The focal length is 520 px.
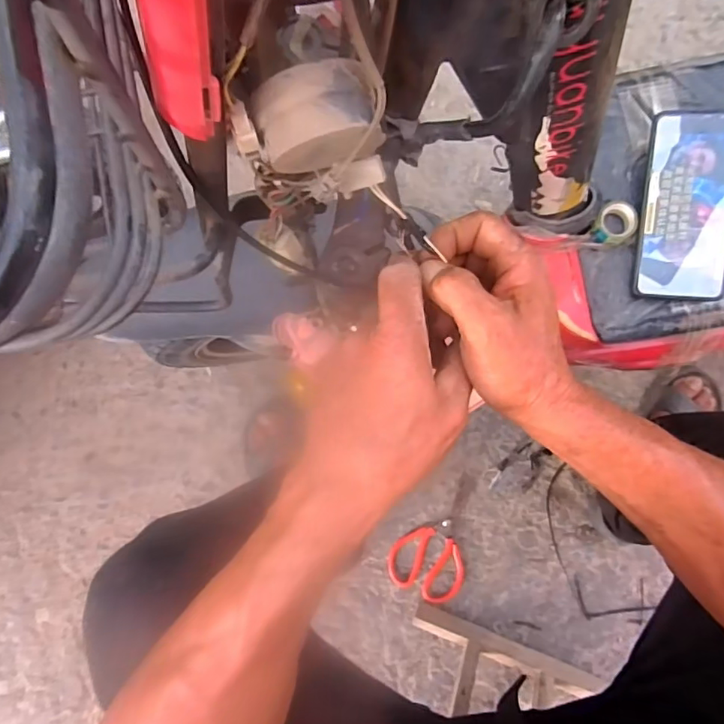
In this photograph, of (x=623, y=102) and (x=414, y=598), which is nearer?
(x=623, y=102)

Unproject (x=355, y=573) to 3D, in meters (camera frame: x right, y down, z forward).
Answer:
(-0.004, 0.336, 0.820)

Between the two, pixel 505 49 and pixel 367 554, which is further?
pixel 367 554

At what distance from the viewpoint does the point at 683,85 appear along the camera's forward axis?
47.5 cm

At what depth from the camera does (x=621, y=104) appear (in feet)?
1.569

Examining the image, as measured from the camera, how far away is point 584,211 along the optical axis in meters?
0.450

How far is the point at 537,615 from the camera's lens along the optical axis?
30.69 inches

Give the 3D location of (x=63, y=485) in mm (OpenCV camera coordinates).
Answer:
(-501, 212, 933)

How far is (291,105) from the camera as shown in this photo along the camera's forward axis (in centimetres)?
18.4

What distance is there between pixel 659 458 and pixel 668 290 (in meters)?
0.246

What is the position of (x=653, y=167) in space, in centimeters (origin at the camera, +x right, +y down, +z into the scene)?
(26.5, -17.4, 44.4)

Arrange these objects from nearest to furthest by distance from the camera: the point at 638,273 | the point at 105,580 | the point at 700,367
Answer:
the point at 105,580
the point at 638,273
the point at 700,367

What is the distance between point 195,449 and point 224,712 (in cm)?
65.0

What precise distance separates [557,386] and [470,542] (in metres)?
0.599

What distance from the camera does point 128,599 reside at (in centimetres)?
38.2

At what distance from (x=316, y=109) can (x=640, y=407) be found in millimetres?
765

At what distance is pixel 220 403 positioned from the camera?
2.963 ft

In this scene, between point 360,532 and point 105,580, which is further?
point 105,580

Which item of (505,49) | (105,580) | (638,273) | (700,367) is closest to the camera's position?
(505,49)

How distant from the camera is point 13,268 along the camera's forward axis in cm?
11.5

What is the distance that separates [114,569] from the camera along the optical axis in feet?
1.262

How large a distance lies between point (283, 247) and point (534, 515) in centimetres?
67.9

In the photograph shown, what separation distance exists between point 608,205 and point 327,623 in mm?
739
